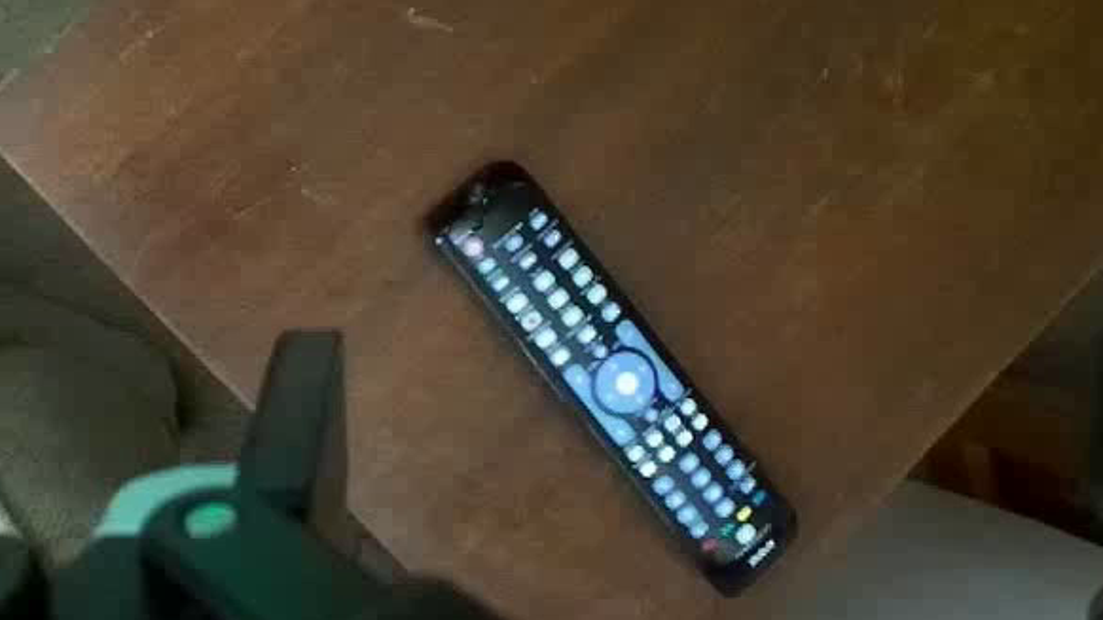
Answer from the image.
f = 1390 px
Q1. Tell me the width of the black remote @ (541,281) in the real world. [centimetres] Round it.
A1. I'd say 4 cm.

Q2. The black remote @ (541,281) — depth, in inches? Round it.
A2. Its depth is about 23 in.

